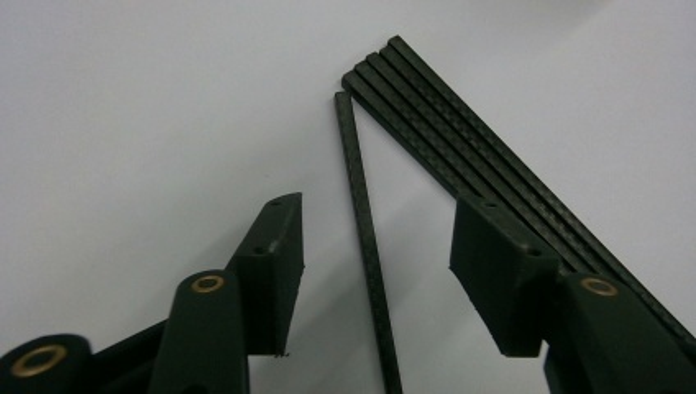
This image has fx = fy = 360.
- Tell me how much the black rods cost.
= Can't tell from the photo
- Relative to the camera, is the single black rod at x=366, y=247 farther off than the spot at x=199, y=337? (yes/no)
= Yes.
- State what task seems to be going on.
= Picking up a thin black rod
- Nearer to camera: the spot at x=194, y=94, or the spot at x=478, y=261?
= spot at x=478, y=261
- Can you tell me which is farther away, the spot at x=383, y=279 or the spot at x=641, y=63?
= spot at x=641, y=63
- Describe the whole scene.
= Several thin black rods lie on a plain white surface, most of them side by side in a slanted row and one set apart from the rest. Two dark gripper fingers with brass-colored rings at their joints reach in from the bottom, on either side of the separate rod.
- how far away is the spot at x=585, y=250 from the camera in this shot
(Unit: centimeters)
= 13.3
